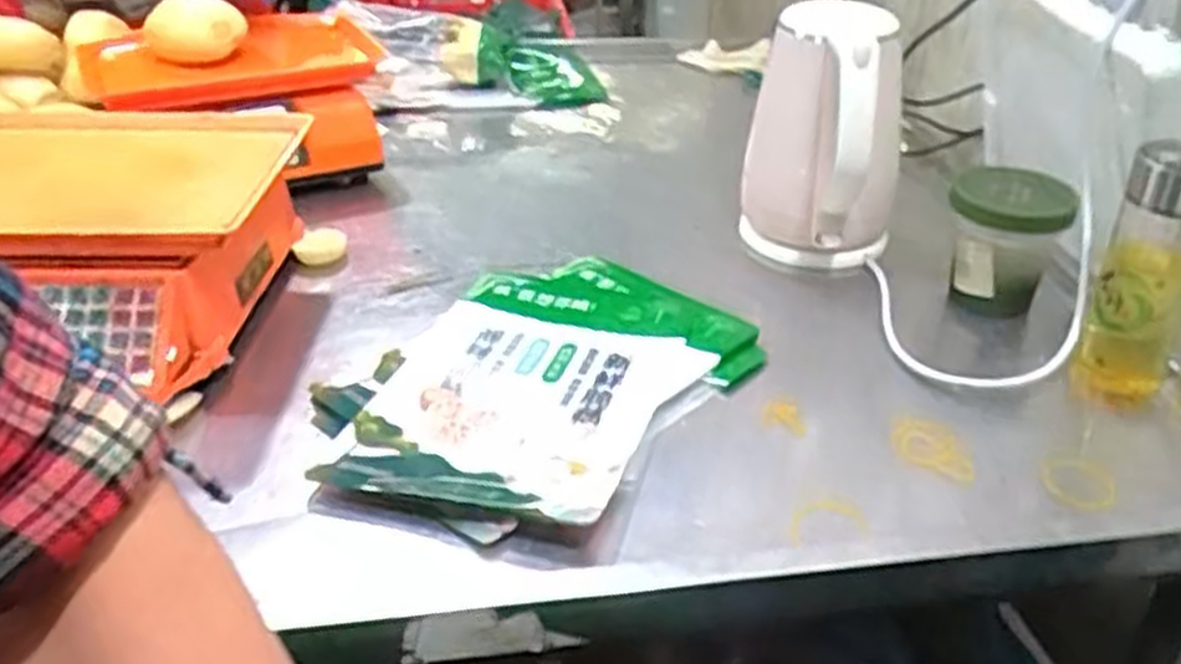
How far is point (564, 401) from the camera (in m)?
0.71
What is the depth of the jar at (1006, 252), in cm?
86.2
